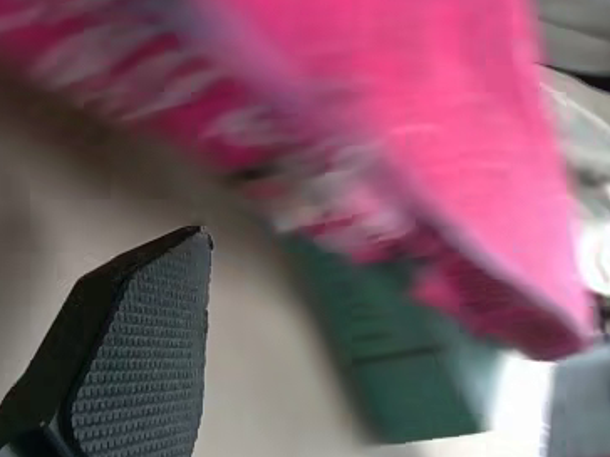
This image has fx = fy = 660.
Let me know the depth of the spot at pixel (x=124, y=414).
7.9cm

Let me know the depth of the spot at pixel (x=310, y=298).
20.3cm

Let me know the depth of the spot at pixel (x=29, y=267).
11.7cm

Let me know the depth of the spot at pixel (x=175, y=22).
8.5cm

Let me know the depth of the spot at pixel (x=317, y=166).
11.1cm

Let me know the depth of the spot at pixel (x=72, y=454).
7.0cm

how far is it the spot at pixel (x=310, y=298) to the spot at pixel (x=175, y=22)
12.9cm

